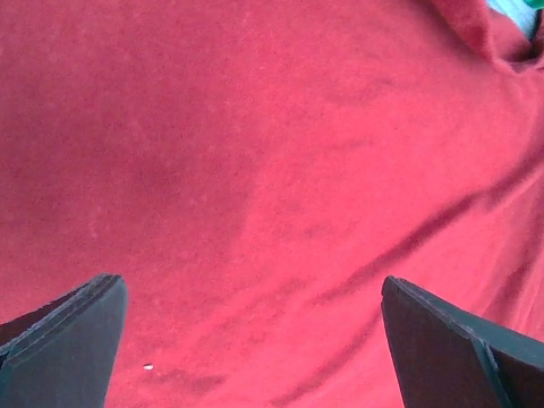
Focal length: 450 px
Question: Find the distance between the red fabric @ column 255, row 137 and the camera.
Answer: About 213 millimetres

